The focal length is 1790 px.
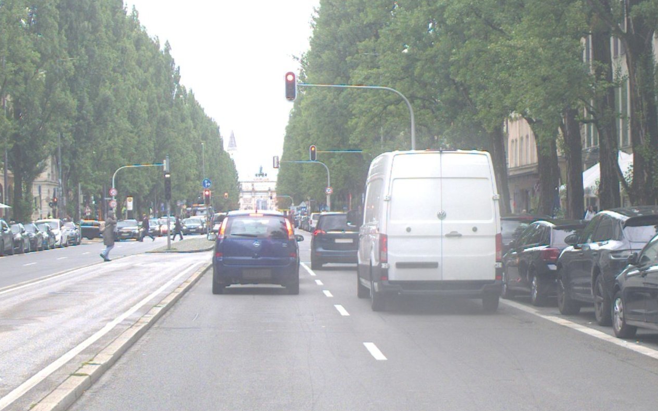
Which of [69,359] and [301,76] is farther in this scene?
[301,76]

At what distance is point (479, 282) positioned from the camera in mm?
27360

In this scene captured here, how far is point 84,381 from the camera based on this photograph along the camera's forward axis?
1519 cm

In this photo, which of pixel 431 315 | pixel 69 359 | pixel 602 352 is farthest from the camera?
pixel 431 315

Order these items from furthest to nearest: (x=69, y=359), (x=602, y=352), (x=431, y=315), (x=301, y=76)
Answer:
(x=301, y=76) > (x=431, y=315) > (x=602, y=352) > (x=69, y=359)

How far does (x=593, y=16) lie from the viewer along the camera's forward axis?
155ft

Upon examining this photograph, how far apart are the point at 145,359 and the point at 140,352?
0.66 metres

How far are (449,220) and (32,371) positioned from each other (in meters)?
12.2

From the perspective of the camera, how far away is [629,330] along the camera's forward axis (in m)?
22.2

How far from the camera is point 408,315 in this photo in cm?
2684

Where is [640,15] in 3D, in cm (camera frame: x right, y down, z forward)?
(790, -478, 4580)

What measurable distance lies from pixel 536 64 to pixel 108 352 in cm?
3438

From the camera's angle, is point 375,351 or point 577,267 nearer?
point 375,351

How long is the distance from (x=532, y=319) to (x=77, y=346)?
366 inches

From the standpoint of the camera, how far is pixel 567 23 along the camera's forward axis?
46652 mm

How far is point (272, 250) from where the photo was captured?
33779mm

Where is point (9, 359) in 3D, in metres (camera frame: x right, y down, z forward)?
(-3.11, 1.49, 17.36)

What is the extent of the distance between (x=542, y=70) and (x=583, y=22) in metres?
2.05

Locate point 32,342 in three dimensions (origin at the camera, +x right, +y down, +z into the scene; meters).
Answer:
(-3.27, 1.49, 19.70)

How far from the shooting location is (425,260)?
89.7 ft

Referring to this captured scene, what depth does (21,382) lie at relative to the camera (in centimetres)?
1497

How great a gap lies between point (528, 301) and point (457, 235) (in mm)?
4319
